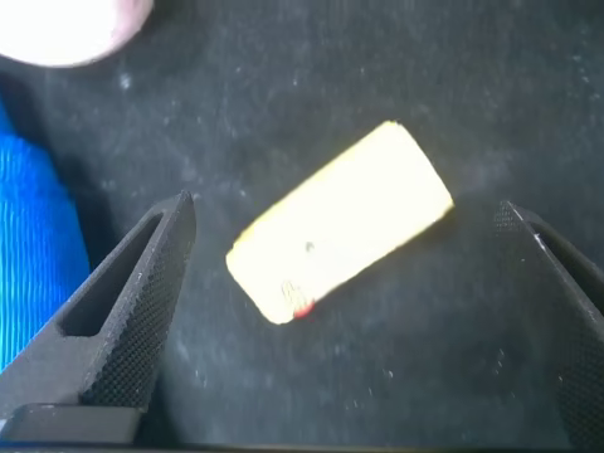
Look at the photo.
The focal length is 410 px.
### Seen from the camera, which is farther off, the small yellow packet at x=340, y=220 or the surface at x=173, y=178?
The surface at x=173, y=178

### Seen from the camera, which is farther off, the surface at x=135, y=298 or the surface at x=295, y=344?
The surface at x=295, y=344

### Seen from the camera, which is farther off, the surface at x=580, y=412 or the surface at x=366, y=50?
The surface at x=366, y=50

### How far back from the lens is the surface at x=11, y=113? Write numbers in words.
Fifteen centimetres

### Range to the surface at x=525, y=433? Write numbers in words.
Sixteen centimetres

